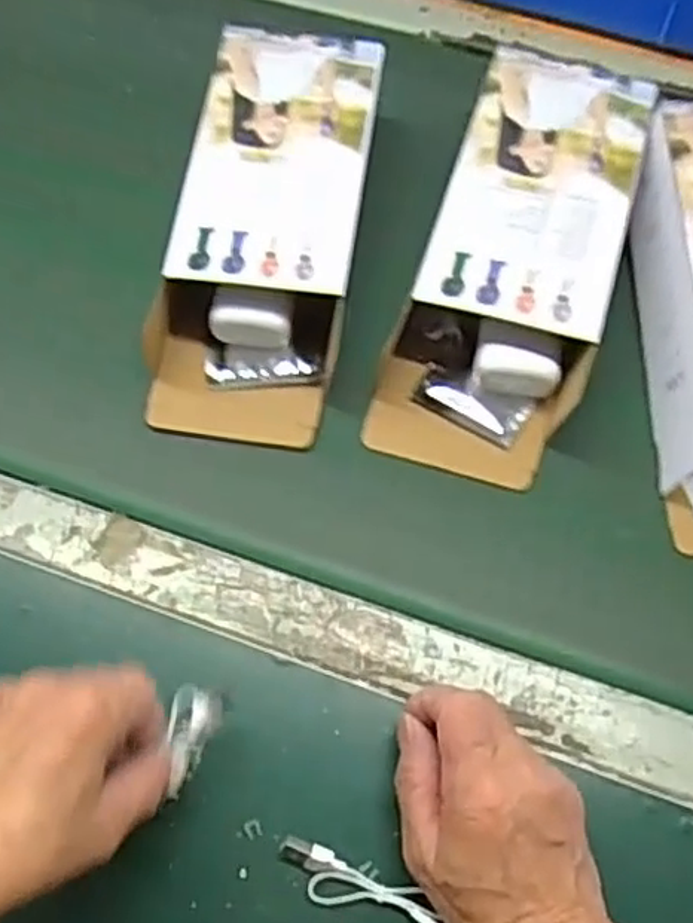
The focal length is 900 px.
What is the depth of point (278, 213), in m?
0.498
